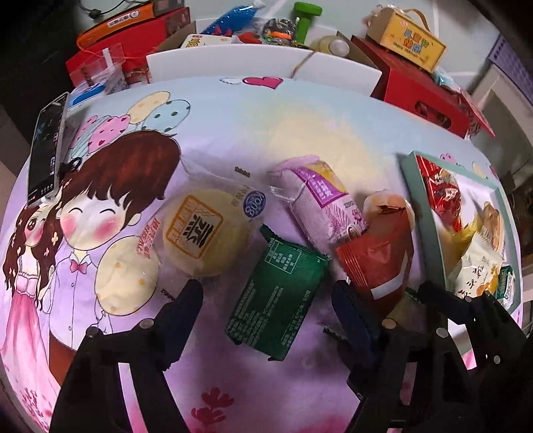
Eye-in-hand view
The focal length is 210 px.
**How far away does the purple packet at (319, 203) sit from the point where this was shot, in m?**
0.128 m

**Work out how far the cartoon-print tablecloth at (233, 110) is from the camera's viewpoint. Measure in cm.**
19.9 cm

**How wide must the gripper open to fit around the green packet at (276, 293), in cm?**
4.1 cm

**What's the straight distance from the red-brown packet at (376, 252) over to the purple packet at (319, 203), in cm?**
4.8 cm

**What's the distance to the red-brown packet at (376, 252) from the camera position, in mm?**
105 mm

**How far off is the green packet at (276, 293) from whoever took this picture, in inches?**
4.6 in

